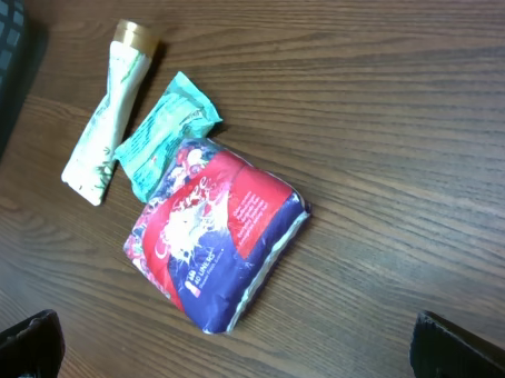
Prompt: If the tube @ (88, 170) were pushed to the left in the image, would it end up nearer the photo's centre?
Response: no

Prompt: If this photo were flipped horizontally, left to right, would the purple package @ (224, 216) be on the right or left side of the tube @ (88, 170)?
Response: left

